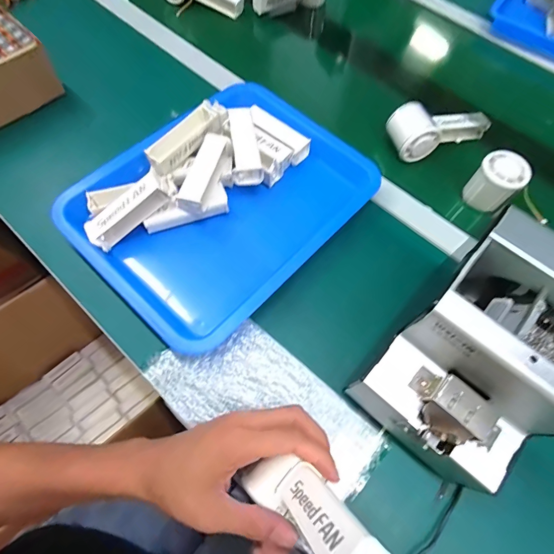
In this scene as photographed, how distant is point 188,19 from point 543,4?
2.344 feet

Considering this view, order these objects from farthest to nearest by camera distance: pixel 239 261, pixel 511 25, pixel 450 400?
pixel 511 25
pixel 239 261
pixel 450 400

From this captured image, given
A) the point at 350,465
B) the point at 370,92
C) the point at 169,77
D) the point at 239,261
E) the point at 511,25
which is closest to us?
the point at 350,465

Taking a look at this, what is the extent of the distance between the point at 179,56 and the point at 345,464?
920 mm

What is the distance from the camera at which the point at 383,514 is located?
1.016ft

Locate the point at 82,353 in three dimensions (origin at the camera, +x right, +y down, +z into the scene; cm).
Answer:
(-55.8, 21.9, 98.5)

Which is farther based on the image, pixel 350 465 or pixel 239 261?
pixel 239 261

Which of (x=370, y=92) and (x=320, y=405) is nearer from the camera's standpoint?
(x=320, y=405)

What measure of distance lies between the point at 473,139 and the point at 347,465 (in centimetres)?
49.7

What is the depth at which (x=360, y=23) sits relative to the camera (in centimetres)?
90.0

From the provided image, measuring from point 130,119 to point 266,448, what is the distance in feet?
2.817

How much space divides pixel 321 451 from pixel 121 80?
2.852ft

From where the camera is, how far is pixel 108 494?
28.0 cm

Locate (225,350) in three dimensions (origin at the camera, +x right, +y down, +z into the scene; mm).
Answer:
(-54, 78, 364)

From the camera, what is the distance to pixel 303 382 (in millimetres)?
353

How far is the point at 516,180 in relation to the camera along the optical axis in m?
0.424

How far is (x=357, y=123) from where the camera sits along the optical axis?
1.054m

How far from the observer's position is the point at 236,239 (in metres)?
0.477

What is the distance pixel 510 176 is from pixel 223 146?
1.173 feet

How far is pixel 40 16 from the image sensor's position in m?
0.636

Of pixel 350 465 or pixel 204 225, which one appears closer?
pixel 350 465

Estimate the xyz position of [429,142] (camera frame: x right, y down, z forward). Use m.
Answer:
(0.211, -0.185, 0.474)

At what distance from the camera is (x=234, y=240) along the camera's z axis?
18.75 inches
